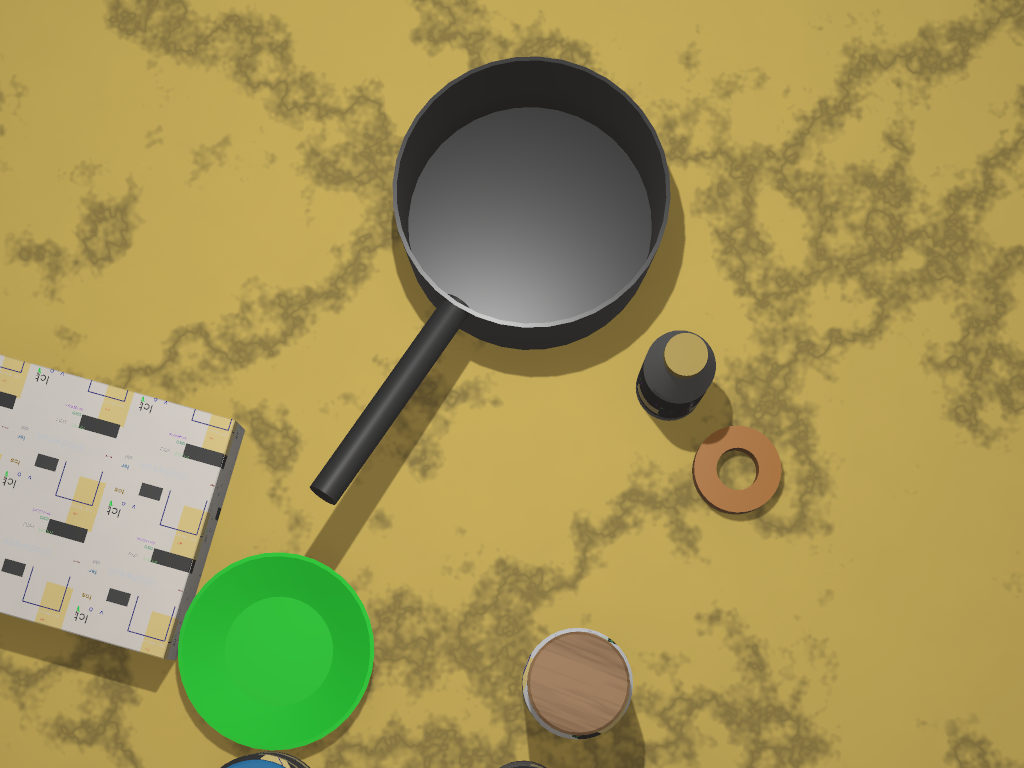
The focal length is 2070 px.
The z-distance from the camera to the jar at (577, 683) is 1.4 meters.
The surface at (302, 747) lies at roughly 1.5 meters from the camera.
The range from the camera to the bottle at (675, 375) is 1.4 meters.
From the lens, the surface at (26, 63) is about 1.6 meters away.
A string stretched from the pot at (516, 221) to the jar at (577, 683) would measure 0.4 meters.
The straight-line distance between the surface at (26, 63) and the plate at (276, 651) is 0.5 meters.
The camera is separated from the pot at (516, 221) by 1.6 meters.
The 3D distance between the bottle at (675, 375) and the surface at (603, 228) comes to 0.2 meters.
